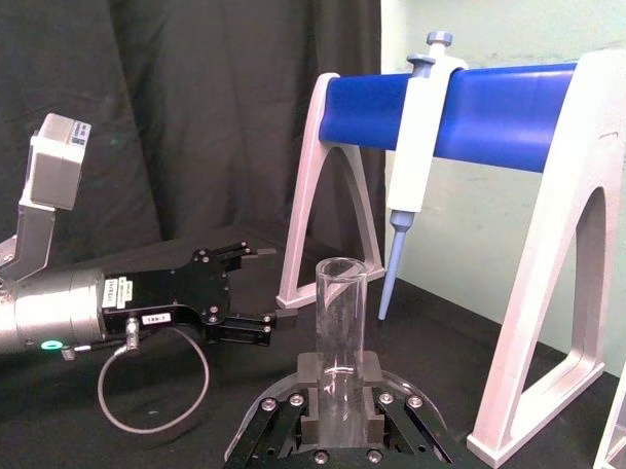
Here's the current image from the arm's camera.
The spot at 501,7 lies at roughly 65.3 cm from the camera.
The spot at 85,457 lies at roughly 31.8 cm from the camera.
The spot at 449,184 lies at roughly 82.6 cm from the camera.
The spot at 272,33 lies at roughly 73.5 cm from the camera.
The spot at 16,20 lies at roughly 54.0 cm from the camera.
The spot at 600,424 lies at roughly 33.5 cm from the camera.
